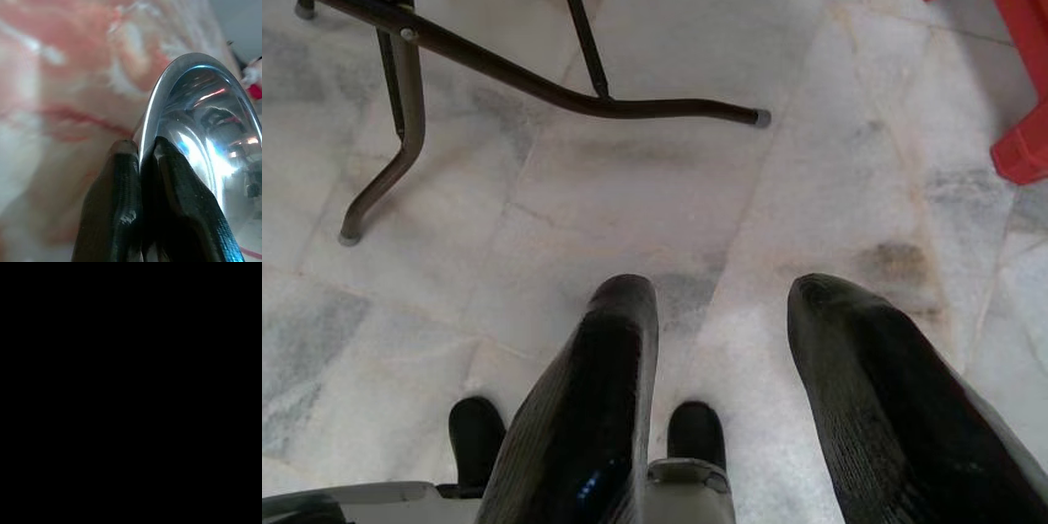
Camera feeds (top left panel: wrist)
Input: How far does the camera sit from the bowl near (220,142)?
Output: About 19.4 centimeters
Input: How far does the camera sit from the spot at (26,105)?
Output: About 12.1 centimeters
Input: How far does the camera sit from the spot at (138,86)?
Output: About 21.1 centimeters
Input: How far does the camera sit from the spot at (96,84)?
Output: About 17.0 centimeters
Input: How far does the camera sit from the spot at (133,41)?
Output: About 23.4 centimeters
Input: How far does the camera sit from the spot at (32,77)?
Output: About 13.1 centimeters
